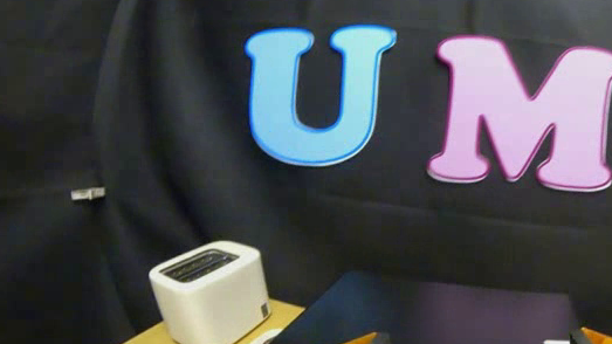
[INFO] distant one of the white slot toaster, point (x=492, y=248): point (x=492, y=248)
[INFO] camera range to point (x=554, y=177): 0.606 m
